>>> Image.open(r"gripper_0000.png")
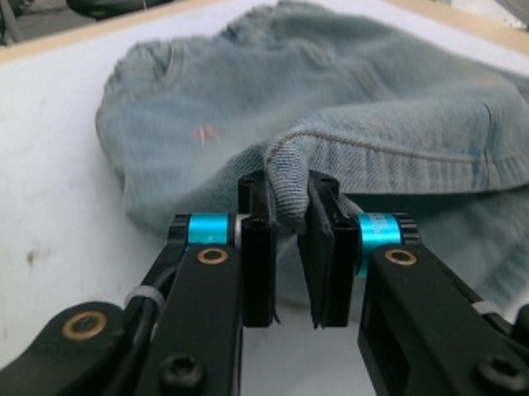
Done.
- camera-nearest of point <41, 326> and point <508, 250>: point <41, 326>
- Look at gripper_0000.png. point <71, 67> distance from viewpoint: 33.8 cm
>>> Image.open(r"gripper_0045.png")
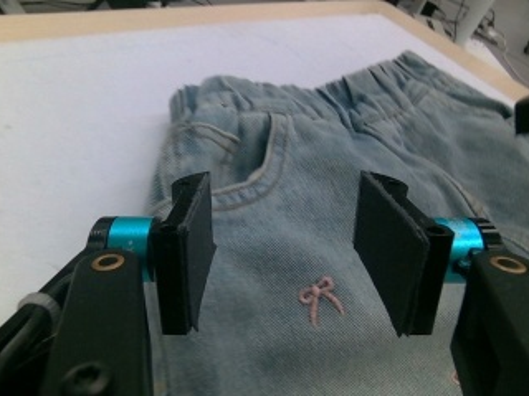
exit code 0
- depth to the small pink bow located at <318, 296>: 15.7 cm
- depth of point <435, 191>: 22.3 cm
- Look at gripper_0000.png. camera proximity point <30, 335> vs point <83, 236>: point <30, 335>
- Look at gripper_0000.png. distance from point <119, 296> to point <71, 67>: 25.9 cm
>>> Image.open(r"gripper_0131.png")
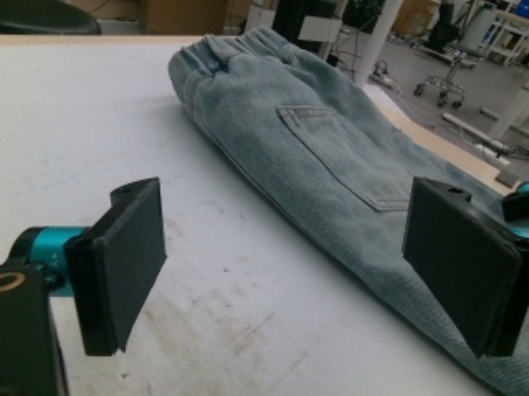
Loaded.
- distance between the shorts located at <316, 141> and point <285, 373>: 15.4 cm
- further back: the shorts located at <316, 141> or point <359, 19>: point <359, 19>
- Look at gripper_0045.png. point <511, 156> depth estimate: 25.6 cm
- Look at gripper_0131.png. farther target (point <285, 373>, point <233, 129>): point <233, 129>
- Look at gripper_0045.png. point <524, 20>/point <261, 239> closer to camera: point <261, 239>
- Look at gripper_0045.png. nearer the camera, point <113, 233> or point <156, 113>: point <113, 233>
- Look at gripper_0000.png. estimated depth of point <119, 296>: 18.7 cm
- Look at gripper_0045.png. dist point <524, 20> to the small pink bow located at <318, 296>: 390.0 cm
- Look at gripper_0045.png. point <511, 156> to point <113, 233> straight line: 27.5 cm
